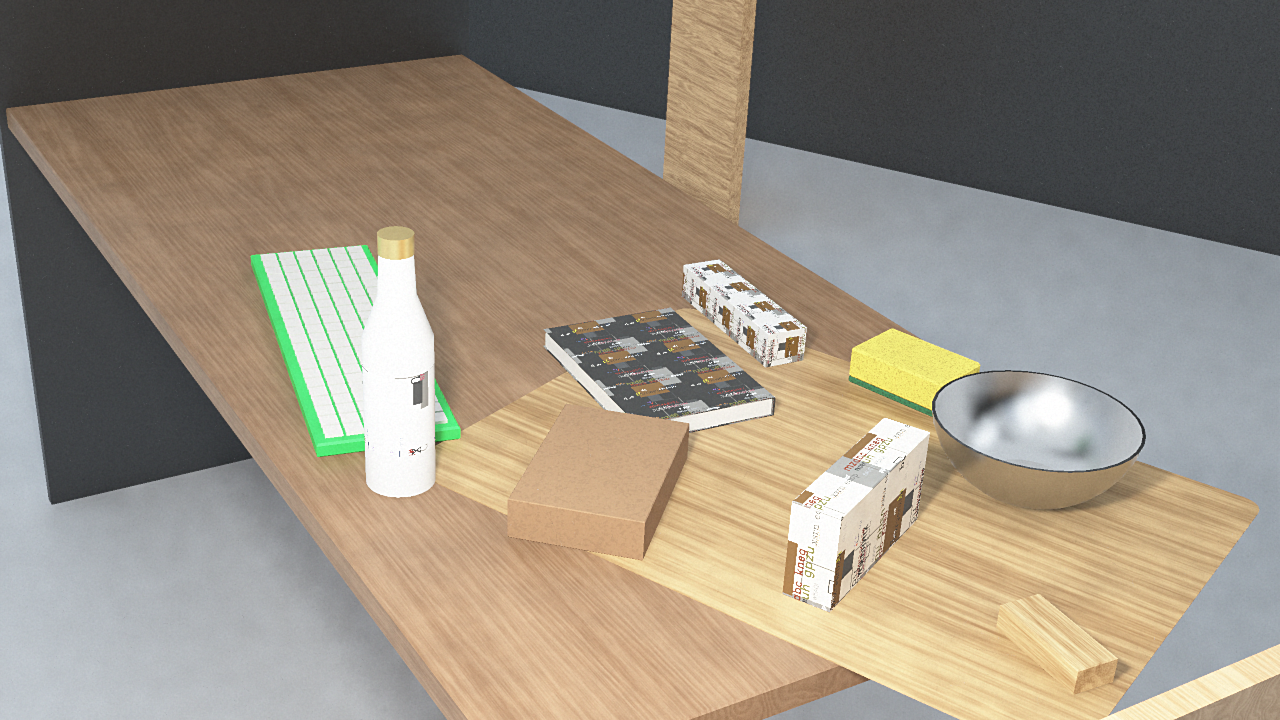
I need the actual distance from the sponge seen at (906, 368) to the box seen at (854, 513), not the on-screen one. Report lengths in cm. A rough figure will do. Spell it out.
Thirty-five centimetres
I'd like the distance from the camera to the box seen at (854, 513). Report lengths in cm. A rough figure will do. Spell it out.
One hundred twenty-five centimetres
Estimate, in the real 3D scene, the distance from the spot at pixel (700, 351) to the spot at pixel (563, 497). Report lengths in cm. A rough figure will do. Spell it out.
Thirty-four centimetres
camera to the sponge seen at (906, 368) distance pls
Report lengths in cm. A rough figure will do. Spell it out.
One hundred fifty-seven centimetres
